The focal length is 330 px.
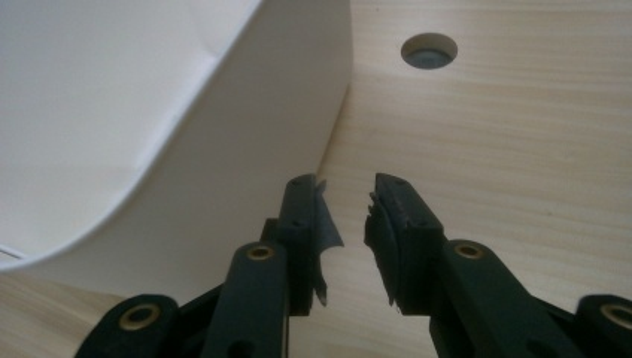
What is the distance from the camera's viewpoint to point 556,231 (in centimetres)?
20.1

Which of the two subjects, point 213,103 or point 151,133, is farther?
point 151,133

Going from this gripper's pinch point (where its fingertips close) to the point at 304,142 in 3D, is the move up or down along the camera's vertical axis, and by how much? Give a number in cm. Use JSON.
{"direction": "up", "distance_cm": 2.8}

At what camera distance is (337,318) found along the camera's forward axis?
0.20 meters

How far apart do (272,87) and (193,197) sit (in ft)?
0.19

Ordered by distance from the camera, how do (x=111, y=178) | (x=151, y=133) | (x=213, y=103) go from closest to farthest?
(x=213, y=103), (x=111, y=178), (x=151, y=133)

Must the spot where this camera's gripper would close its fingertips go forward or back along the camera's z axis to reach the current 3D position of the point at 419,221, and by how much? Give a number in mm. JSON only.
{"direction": "back", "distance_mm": 38}

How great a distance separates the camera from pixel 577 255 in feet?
0.63

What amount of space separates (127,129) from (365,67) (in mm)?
221

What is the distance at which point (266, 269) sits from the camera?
64mm

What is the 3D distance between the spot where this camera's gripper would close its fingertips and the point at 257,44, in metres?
0.07

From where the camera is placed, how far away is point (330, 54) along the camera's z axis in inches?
8.00

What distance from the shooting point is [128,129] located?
0.941 feet

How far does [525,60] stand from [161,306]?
319mm

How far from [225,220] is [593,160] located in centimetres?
24.6

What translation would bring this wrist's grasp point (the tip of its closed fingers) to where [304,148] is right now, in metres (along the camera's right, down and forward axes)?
(-0.015, -0.025, 0.082)

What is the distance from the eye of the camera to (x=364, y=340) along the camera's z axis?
0.623 feet

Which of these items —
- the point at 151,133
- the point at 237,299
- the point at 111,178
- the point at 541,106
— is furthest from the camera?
the point at 151,133

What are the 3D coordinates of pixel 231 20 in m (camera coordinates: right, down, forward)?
(-0.075, -0.143, 0.290)

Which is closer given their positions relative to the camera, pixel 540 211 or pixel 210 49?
pixel 540 211

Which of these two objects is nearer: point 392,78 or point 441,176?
point 441,176

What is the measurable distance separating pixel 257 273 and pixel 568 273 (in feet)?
0.68

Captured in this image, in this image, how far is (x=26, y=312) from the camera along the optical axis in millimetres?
237

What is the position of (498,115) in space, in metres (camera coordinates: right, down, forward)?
(0.142, -0.049, 0.249)

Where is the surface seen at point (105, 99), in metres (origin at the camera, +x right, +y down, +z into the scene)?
(-0.178, -0.067, 0.273)

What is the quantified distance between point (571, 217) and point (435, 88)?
0.14 m

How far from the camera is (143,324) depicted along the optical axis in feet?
0.18
